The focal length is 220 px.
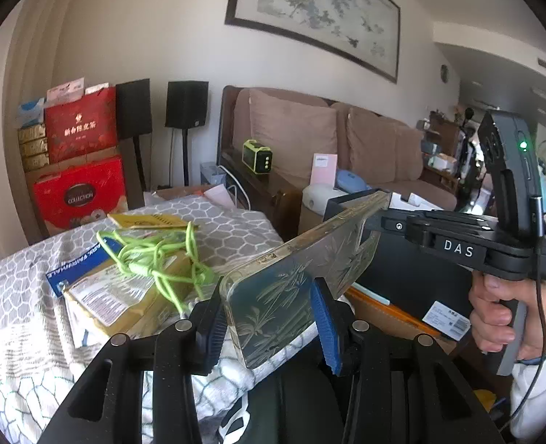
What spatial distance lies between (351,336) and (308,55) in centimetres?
157.2

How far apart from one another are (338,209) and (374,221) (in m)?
0.19

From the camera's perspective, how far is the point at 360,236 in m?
0.16

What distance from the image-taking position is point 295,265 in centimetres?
11.3

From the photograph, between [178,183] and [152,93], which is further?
[178,183]

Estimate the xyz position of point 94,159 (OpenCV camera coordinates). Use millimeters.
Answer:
(-576, -205, 535)

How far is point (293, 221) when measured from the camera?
0.65 meters

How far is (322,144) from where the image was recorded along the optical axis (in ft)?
3.62

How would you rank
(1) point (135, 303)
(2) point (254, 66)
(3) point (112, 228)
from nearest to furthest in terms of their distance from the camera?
1. (1) point (135, 303)
2. (3) point (112, 228)
3. (2) point (254, 66)

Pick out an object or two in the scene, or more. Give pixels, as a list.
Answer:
- bed [25,282]

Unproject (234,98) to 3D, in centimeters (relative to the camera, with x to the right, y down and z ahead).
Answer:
(-19.7, -64.1, 103.3)

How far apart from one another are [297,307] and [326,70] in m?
1.62

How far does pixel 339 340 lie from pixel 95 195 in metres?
0.76

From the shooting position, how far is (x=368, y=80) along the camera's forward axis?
1488 millimetres

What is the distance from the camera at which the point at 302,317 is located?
0.14 meters

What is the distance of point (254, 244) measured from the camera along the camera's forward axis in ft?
1.16

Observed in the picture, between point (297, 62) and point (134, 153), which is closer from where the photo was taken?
point (134, 153)

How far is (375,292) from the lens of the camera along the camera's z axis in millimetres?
341
